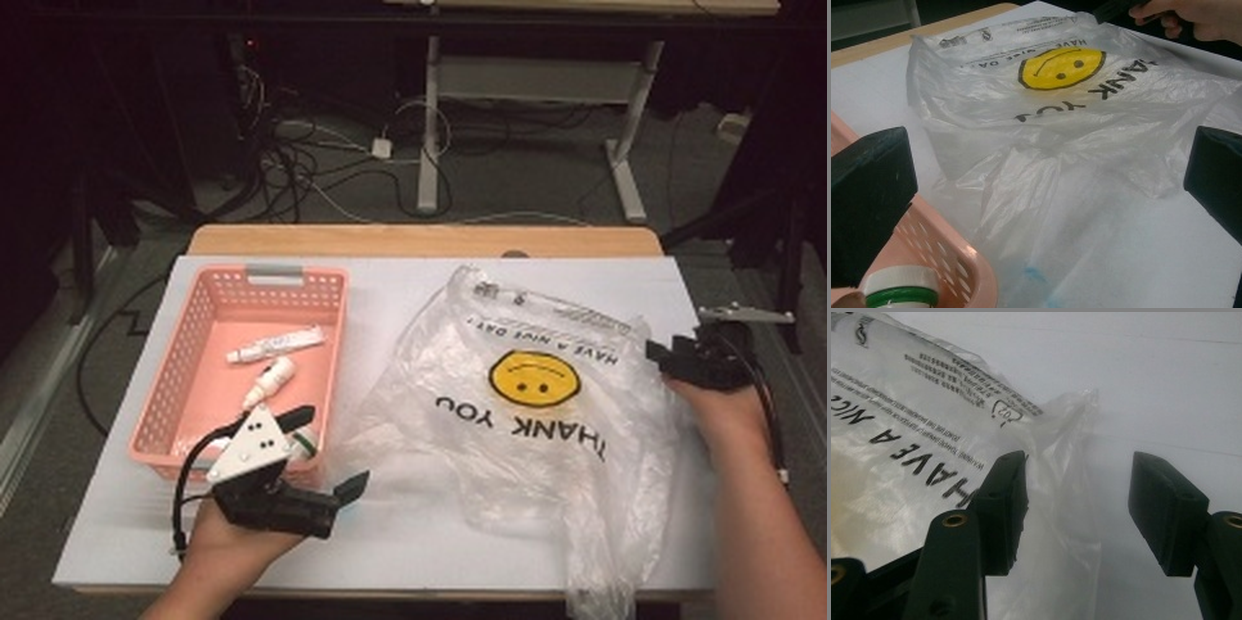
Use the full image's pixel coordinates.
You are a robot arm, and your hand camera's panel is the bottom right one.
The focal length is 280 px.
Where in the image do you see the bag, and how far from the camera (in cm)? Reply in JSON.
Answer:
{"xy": [881, 440], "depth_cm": 17.8}

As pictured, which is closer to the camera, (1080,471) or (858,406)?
(1080,471)

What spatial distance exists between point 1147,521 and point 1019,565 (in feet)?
0.226

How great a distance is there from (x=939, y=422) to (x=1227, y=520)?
16.0 cm

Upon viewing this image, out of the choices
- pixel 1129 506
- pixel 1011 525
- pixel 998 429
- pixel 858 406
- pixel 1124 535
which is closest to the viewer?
pixel 1011 525

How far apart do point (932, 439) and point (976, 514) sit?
11.3 centimetres

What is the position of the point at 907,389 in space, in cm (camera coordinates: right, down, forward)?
(-8.6, -5.1, 19.4)

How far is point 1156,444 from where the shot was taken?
0.526 ft

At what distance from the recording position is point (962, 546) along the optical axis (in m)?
0.062

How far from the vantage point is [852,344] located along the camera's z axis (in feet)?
0.705

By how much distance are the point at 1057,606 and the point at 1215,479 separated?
106 mm

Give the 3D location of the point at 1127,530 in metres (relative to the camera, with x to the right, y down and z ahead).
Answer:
(0.046, 0.033, 0.137)

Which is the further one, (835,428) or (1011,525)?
(835,428)

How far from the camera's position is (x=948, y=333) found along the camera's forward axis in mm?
245

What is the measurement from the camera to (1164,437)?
16.2cm

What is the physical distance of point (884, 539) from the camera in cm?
14.6

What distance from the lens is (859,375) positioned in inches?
8.29

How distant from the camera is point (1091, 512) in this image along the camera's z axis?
0.144 metres
